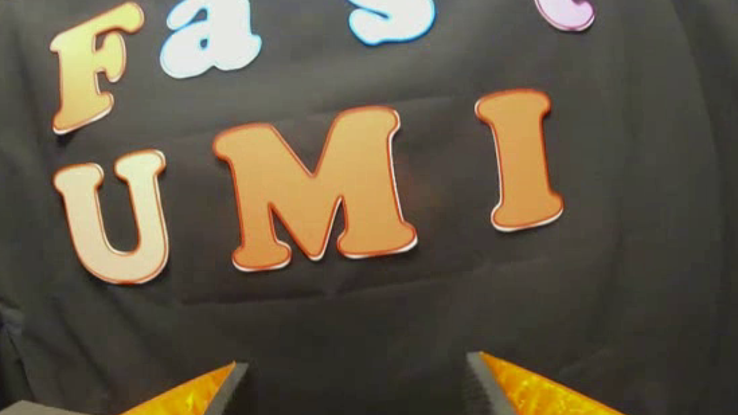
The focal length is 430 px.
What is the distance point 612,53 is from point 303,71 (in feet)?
2.32

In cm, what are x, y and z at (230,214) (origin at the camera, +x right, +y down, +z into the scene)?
(-26.8, 1.7, 81.3)

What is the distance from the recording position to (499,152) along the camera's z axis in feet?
2.69

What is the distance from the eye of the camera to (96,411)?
2.688 ft

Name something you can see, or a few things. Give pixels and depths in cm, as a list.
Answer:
- black cloth wall (694, 202): 83.6 cm

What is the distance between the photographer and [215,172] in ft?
2.66

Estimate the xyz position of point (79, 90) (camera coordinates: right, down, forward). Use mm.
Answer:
(-657, -294, 788)

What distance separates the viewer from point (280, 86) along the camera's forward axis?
810 millimetres

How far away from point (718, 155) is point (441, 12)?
0.81m

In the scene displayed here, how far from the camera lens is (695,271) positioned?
0.85 m

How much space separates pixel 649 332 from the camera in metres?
0.85

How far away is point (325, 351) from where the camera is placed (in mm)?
830

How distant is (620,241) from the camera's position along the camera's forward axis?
837 mm

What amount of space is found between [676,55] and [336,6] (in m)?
0.85

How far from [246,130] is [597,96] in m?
0.75
